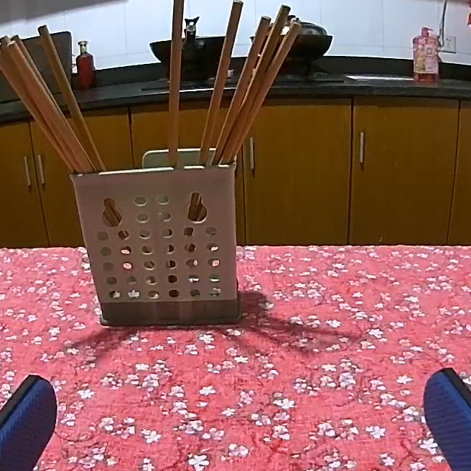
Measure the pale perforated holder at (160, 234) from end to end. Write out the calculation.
Real size ≈ 15.5 cm
Endpoints: (152, 152), (159, 325)
Size in pixels = √((159 - 152)² + (325 - 152)²) = 173 px
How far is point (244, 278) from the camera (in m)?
0.468
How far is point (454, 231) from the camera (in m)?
1.598
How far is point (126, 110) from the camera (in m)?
1.408
